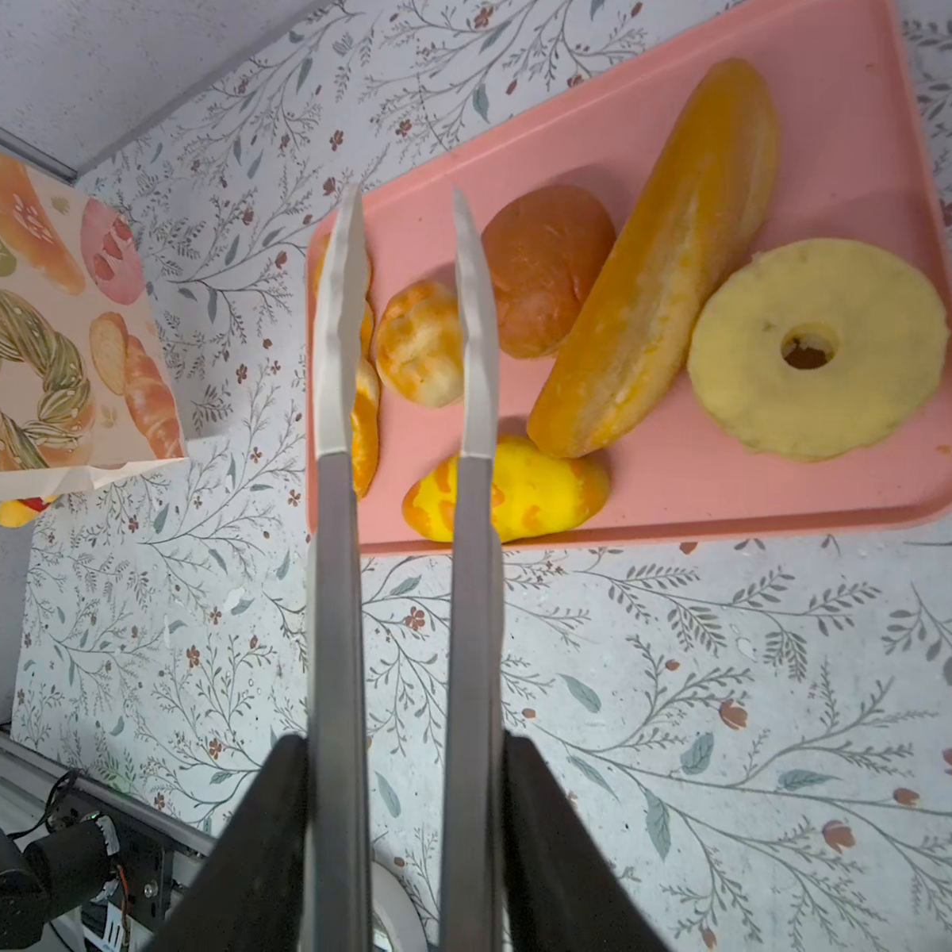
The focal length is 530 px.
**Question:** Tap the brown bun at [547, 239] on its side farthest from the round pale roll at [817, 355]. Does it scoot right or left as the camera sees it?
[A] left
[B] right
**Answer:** B

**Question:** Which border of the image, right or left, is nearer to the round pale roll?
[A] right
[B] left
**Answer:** A

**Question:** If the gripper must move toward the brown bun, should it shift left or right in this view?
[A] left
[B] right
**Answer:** B

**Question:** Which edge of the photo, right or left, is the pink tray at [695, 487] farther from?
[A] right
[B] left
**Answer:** B

